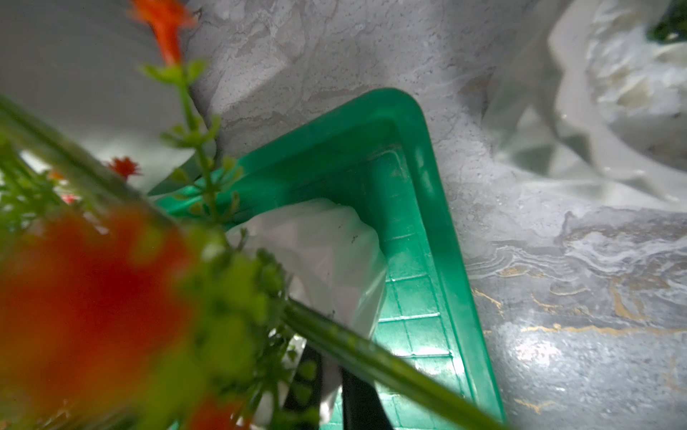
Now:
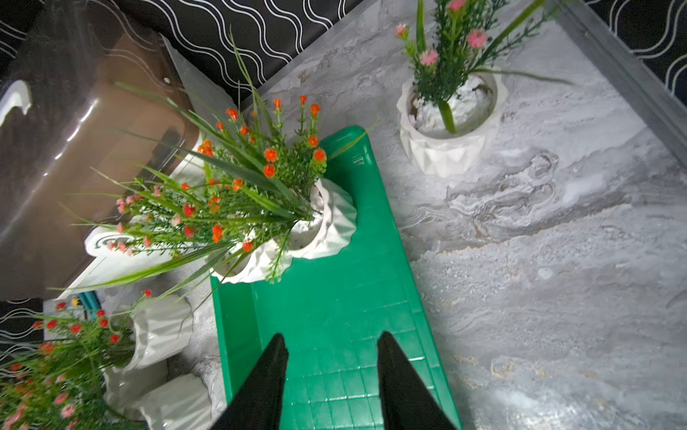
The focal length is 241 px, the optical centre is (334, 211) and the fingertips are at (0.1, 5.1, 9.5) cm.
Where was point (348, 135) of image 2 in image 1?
[371, 117]
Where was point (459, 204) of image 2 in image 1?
[588, 251]
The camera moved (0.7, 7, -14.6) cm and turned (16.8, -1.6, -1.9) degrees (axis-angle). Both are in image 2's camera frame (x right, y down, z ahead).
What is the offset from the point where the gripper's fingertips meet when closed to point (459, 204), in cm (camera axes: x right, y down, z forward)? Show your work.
Same point in image 1: (588, 251)
Lens distortion: small
Without the rotation = (588, 251) rotated by (-16.8, 1.6, 1.9) degrees = (629, 343)
Parallax in x = 629 - 459 = 170 px
Pixels from centre = 629 - 334 = 295 px
Depth = (focal length * move right - pixels from centre * move ahead) / parallax = (241 * 0.7 - 295 * (-14.6)) / 170 = (168.7 - (-4307)) / 170 = 4475.7 / 170 = 26.3 cm
Right of the camera = (x - centre x) * depth / focal length = (459 - 334) * 26.3 / 241 = 13.6 cm
Down from the camera = (y - centre y) * depth / focal length = (204 - 211) * 26.3 / 241 = -0.8 cm
From the fingertips = (right, down, depth) - fingertips = (13.6, -0.8, 26.3) - (0.1, 5.1, 9.5) = (13.5, -5.9, 16.8) cm
Would closing now pinch that exact spot? no
